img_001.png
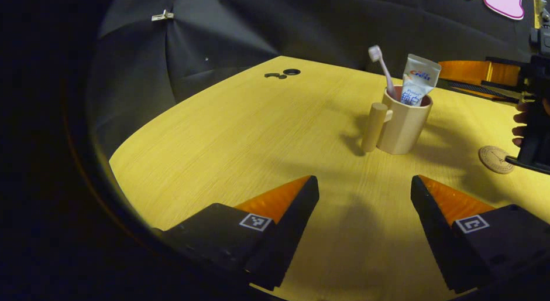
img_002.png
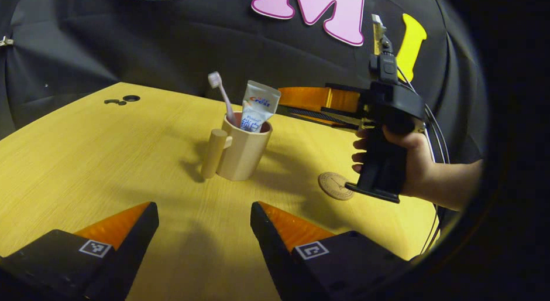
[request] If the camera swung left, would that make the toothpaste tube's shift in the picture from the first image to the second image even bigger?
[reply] no
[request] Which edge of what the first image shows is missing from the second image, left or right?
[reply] left
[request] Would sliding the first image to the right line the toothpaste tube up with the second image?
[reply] no
